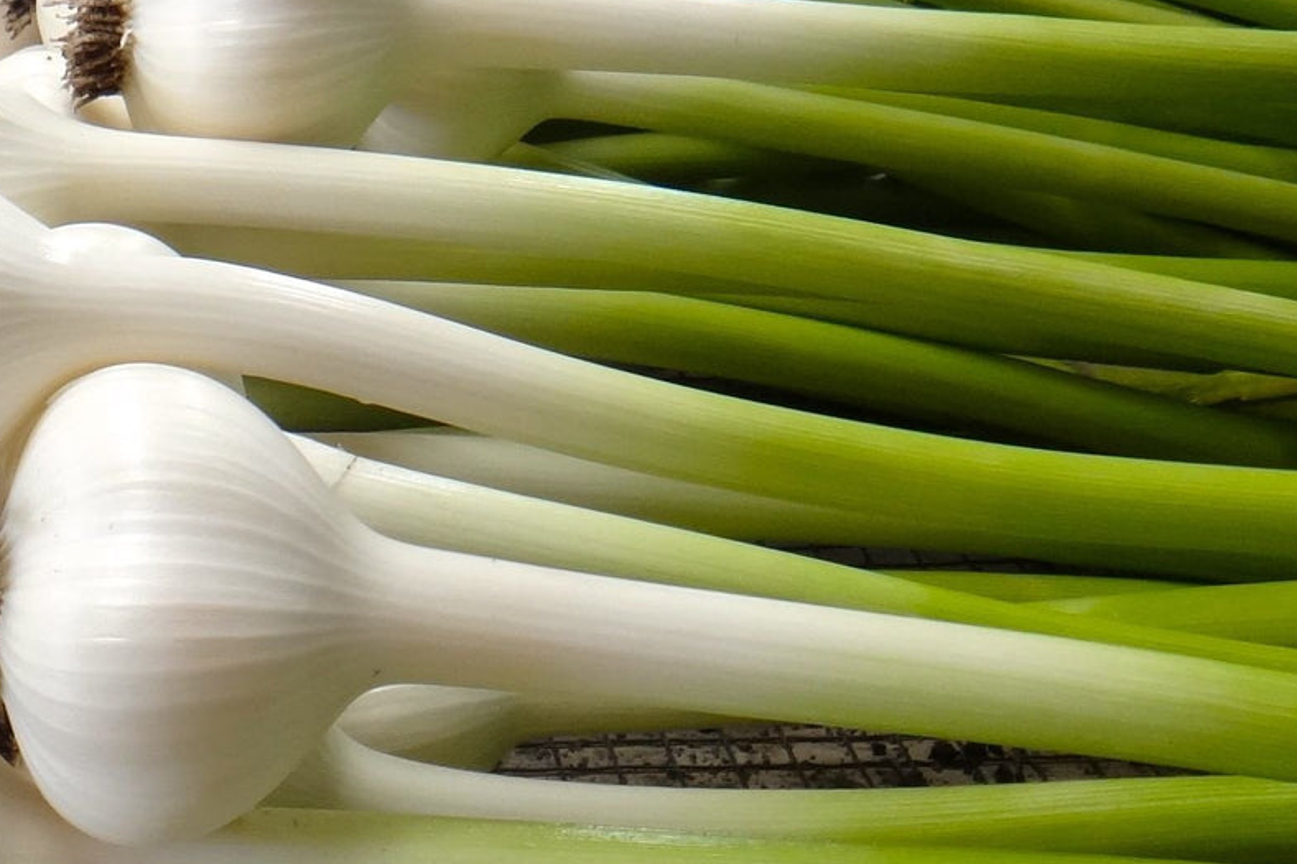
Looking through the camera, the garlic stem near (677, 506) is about 39.3 cm away.
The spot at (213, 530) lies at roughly 30.1 cm from the camera.
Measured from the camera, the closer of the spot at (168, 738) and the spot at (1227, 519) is the spot at (168, 738).
